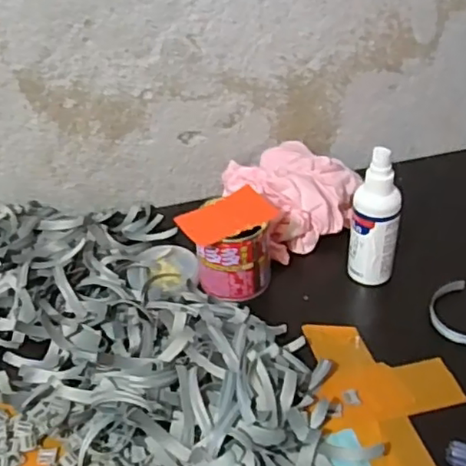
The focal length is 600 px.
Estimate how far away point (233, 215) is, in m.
0.515
